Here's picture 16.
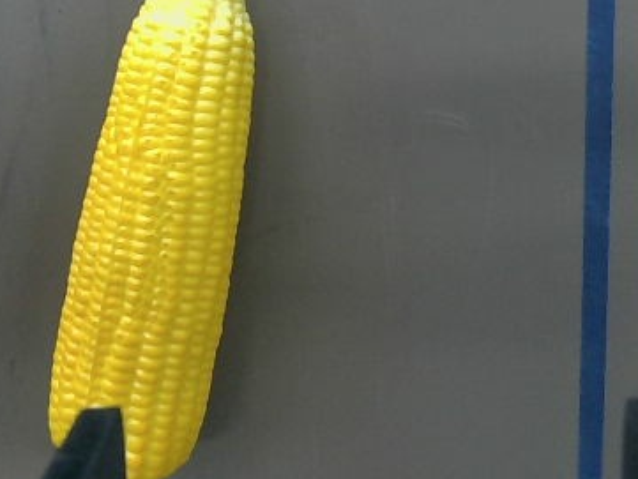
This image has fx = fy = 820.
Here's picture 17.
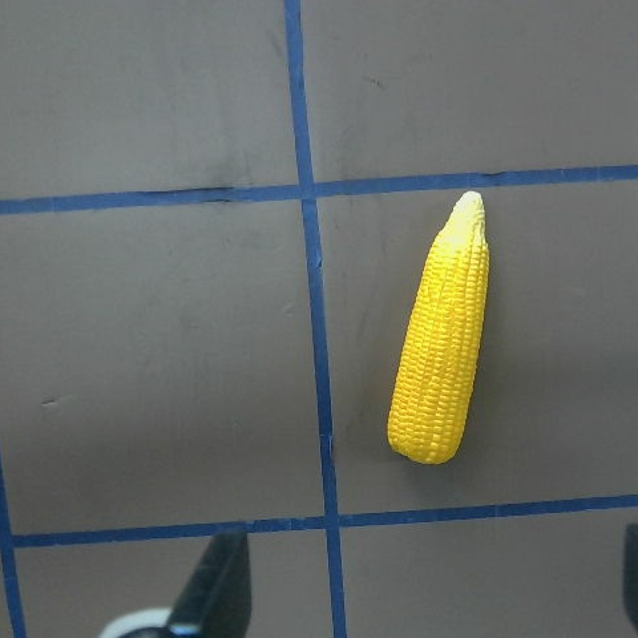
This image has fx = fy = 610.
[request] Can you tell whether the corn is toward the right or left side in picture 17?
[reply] right
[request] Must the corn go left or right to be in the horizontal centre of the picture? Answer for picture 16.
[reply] right
